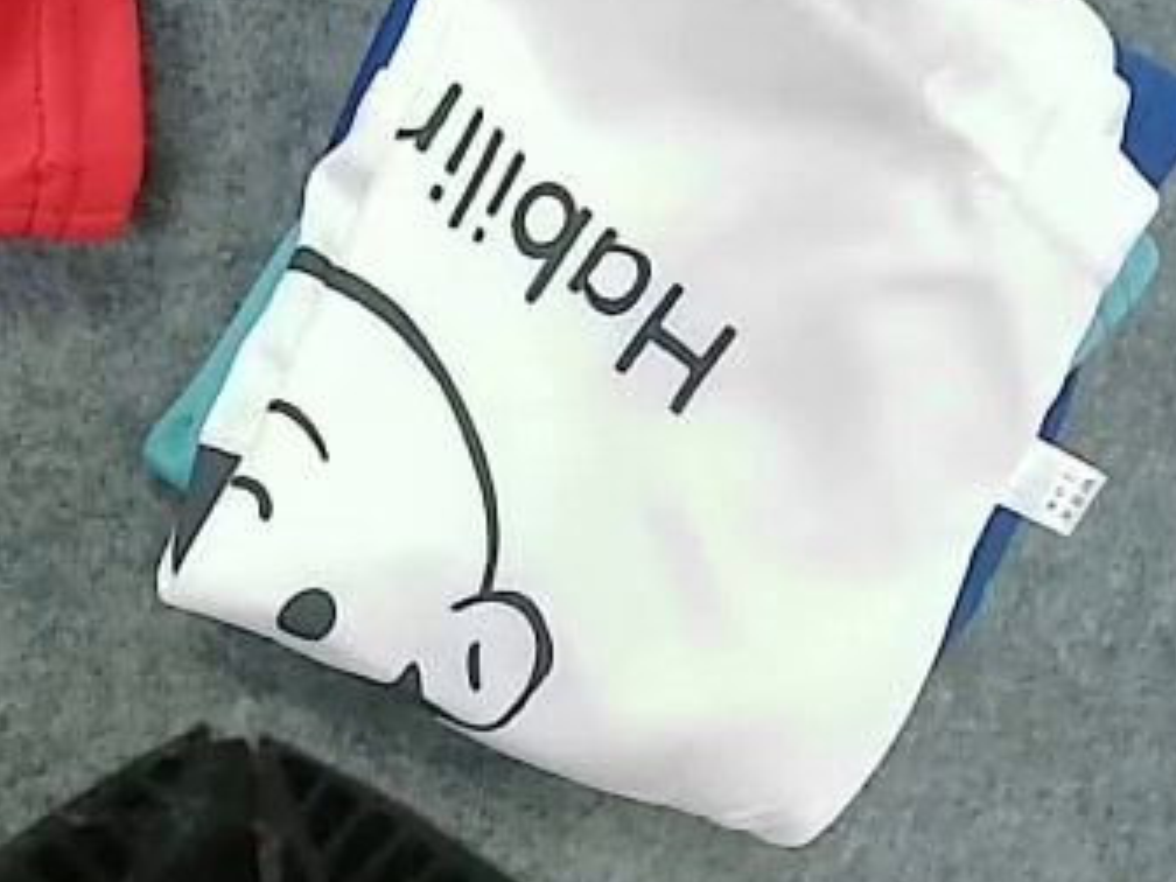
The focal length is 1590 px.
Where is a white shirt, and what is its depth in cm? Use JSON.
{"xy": [670, 418], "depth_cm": 28.8}
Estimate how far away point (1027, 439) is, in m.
0.300
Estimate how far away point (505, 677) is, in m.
0.284
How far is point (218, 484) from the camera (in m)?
0.267
